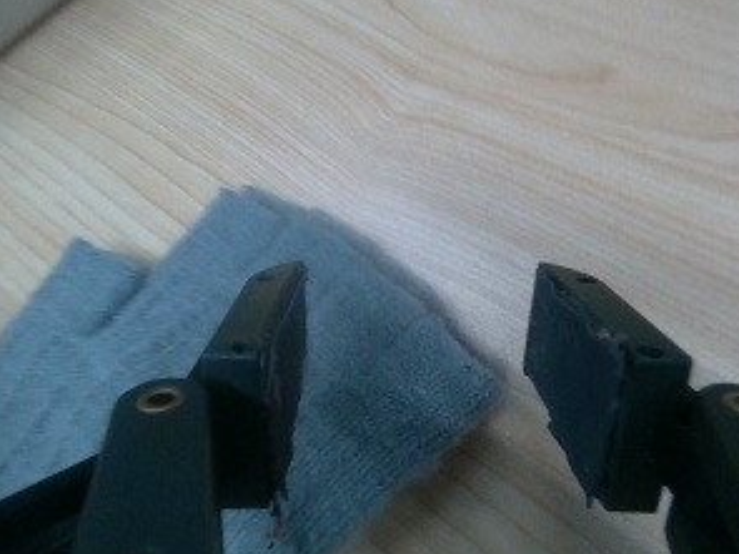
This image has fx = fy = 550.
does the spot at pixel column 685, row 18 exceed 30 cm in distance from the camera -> No.
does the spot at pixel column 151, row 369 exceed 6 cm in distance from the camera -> Yes.
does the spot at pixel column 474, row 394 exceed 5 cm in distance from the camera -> Yes.
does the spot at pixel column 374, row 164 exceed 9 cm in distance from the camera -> Yes.
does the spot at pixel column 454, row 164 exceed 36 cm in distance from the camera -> No.
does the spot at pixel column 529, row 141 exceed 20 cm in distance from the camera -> No.
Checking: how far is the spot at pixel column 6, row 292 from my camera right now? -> Approximately 16.9 cm.
